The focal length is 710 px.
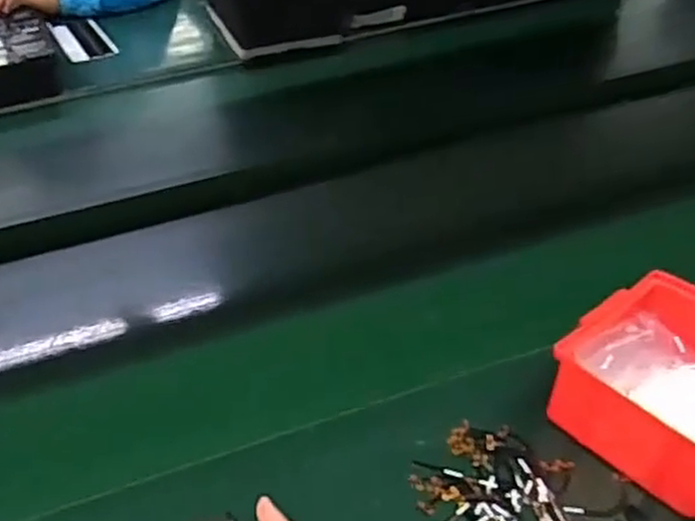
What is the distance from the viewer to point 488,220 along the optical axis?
1399mm

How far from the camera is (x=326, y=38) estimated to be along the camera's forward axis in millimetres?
1049

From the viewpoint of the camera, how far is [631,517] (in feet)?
1.545

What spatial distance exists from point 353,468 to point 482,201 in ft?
3.126

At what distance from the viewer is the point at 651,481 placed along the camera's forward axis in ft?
1.557

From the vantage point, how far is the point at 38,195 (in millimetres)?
1096

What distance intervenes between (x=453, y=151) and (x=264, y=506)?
3.503ft

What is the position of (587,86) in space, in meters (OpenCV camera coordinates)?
(0.406, -0.308, 1.332)

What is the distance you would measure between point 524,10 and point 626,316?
81.6 centimetres

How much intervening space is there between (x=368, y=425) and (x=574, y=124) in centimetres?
99.4

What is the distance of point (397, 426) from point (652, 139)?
1.038 meters

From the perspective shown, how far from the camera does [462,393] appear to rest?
1.748ft

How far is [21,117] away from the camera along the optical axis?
976 millimetres

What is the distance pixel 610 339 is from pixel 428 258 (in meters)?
0.901

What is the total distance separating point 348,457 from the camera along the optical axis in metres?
0.509

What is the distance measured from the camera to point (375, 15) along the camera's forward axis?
1.080 metres

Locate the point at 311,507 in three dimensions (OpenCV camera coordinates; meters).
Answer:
(-0.028, 0.167, 0.501)

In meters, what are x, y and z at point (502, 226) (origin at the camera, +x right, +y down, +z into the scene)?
(0.275, -0.068, 1.399)
